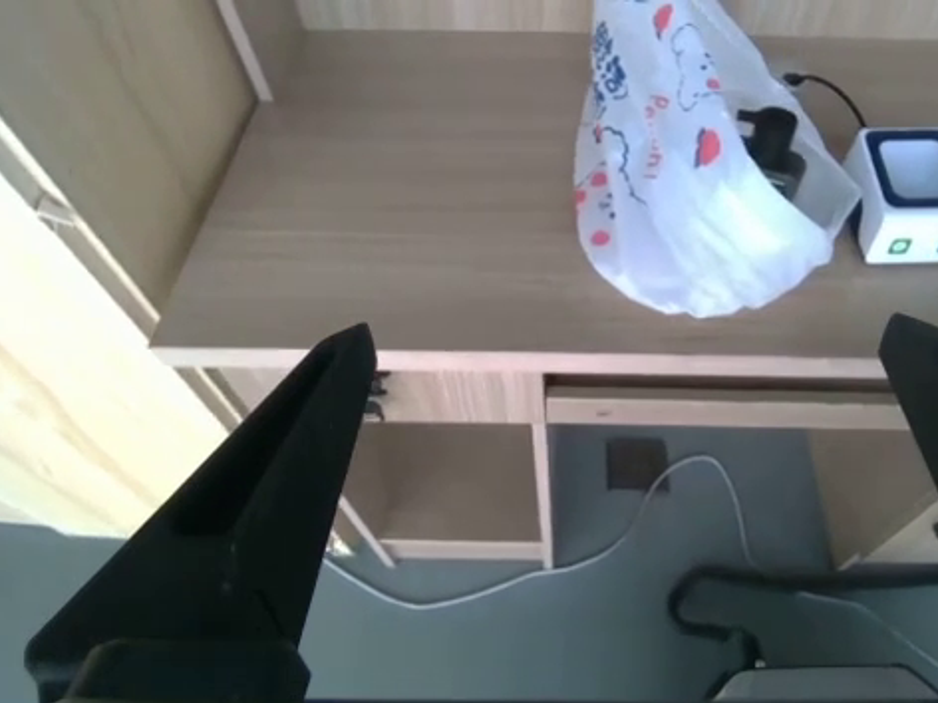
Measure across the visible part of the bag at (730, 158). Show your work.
Actual size ≈ 22.4 cm
Opposite edges: (575, 158), (831, 158)
Size in pixels = 831 - 575 = 256 px
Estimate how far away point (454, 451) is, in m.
1.110
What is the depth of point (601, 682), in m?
1.040
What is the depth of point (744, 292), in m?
0.504
